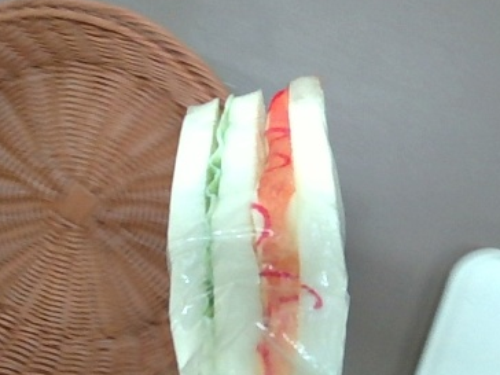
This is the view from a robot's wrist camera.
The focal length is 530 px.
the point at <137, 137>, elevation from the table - 0.015 m
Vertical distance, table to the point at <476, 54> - 0.000 m
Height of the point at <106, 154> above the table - 0.015 m
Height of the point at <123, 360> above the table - 0.033 m
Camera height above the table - 0.428 m
